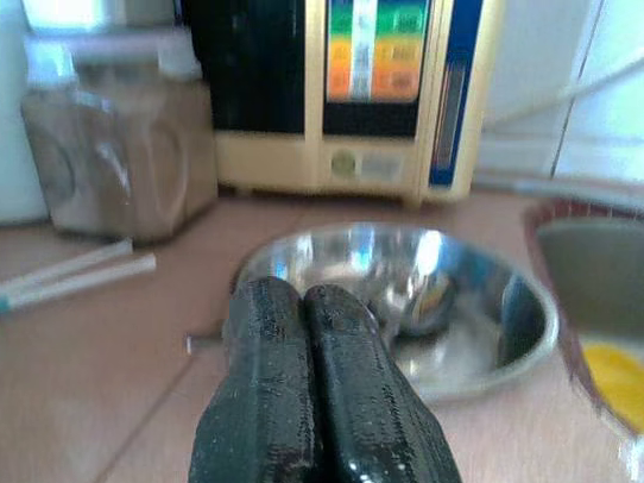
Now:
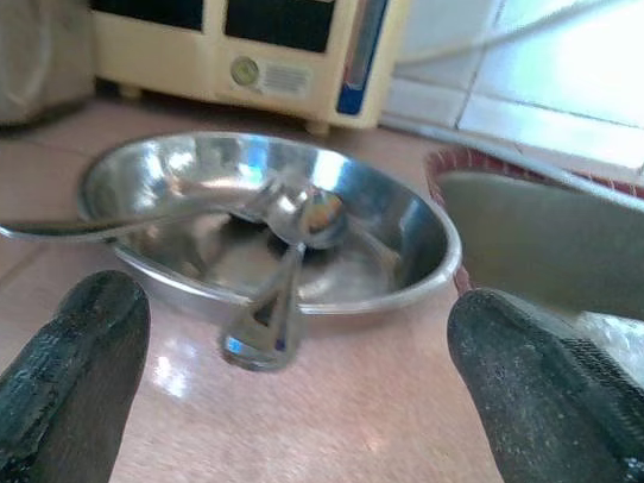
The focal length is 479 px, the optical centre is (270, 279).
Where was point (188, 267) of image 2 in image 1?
hidden
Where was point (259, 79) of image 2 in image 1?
[356, 170]
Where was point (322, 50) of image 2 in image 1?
[411, 139]
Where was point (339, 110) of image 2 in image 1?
[431, 186]
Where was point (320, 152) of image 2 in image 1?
[420, 239]
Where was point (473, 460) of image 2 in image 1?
out of view
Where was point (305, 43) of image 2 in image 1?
[396, 133]
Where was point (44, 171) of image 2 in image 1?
[191, 274]
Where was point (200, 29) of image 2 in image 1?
[303, 135]
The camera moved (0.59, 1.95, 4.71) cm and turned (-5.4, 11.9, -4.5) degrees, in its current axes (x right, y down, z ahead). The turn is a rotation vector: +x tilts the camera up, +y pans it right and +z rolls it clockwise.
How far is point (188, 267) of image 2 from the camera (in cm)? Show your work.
Same point in image 1: hidden, so can't triangulate
Estimated depth ≈ 21.0 cm
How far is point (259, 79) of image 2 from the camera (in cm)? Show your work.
Same point in image 1: (356, 170)
Lens distortion: small
Corrected for the turn = (356, 170) rotated by (5.4, -11.9, 4.5) degrees = (267, 127)
Shift in y = 127 - 79 = 48 px
Pixels from centre = 127 - 279 = -152 px
Depth = (focal length * move down - pixels from centre * move ahead) / shift = (479 * 1.95 - (-152) * 4.71) / 48 = (934.05 - (-715.92)) / 48 = 1649.97 / 48 = 34.4 cm
